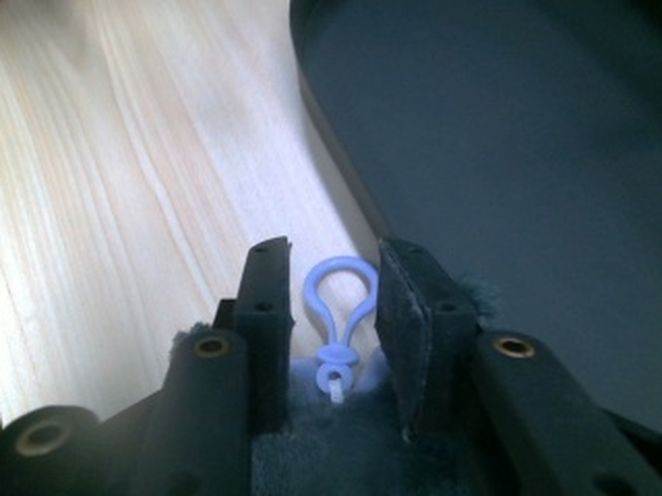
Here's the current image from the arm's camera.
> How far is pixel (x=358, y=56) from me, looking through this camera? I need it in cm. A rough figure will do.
approximately 20 cm
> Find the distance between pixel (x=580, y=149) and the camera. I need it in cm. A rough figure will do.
approximately 18 cm
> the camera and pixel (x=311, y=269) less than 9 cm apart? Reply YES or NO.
NO
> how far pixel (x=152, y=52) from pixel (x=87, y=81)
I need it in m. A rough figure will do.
approximately 0.03 m
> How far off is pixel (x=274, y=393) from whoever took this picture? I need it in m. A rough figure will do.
approximately 0.08 m
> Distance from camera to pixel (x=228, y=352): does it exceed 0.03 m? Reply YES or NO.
YES
